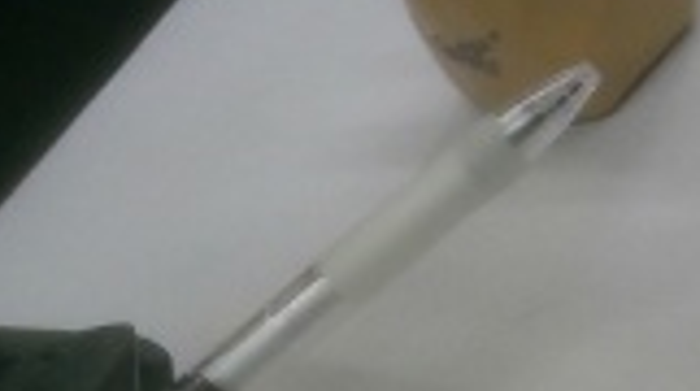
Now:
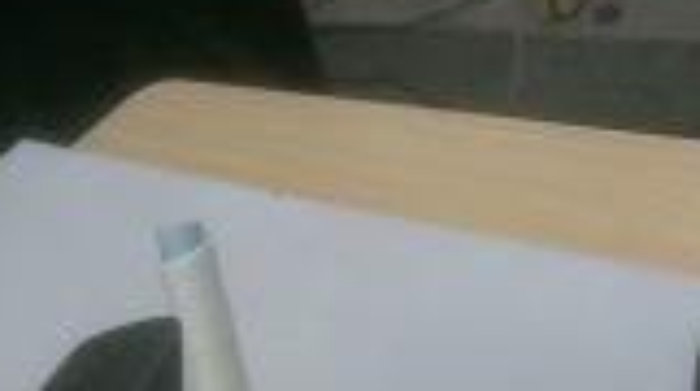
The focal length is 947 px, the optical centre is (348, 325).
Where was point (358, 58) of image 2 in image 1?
out of view
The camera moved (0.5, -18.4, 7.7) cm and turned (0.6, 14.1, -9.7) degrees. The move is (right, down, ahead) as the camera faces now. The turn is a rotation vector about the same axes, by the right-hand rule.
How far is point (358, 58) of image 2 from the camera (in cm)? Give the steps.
In image 1: out of view, so can't triangulate
Depth ≈ 184.7 cm
